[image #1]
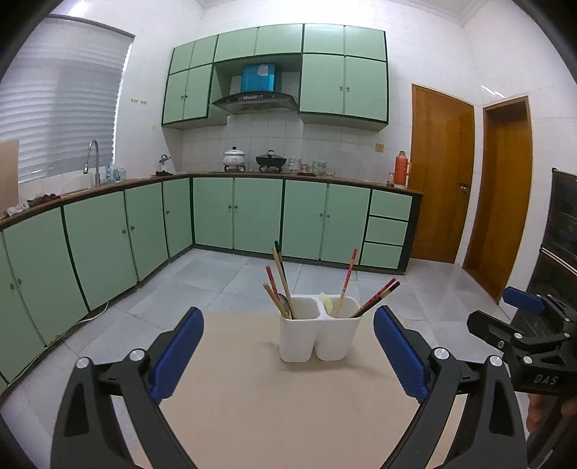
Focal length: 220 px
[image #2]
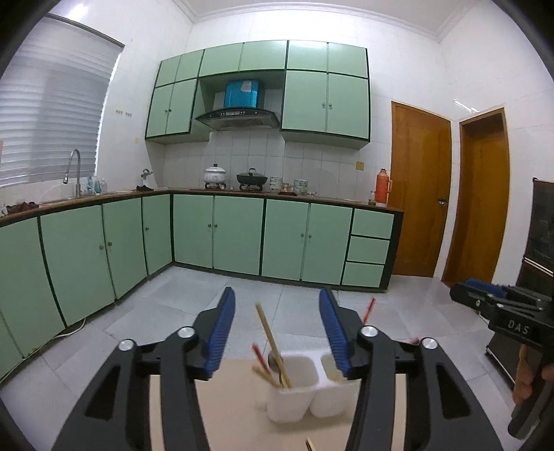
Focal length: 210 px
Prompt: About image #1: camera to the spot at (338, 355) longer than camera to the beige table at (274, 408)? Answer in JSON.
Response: {"result": true}

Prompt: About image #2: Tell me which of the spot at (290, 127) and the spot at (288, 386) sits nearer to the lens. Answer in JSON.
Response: {"result": "spot at (288, 386)"}

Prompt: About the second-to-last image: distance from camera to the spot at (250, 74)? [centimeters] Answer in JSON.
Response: {"result_cm": 173}

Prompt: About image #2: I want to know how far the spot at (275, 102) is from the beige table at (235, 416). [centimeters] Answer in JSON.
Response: {"result_cm": 252}

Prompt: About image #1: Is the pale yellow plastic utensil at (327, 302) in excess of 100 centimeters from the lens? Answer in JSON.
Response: {"result": false}

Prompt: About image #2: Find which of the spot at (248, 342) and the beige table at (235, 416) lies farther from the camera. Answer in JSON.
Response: {"result": "spot at (248, 342)"}

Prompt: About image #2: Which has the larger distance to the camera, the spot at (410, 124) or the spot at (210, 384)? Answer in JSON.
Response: {"result": "spot at (410, 124)"}

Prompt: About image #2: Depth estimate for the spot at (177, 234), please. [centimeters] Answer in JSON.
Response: {"result_cm": 196}

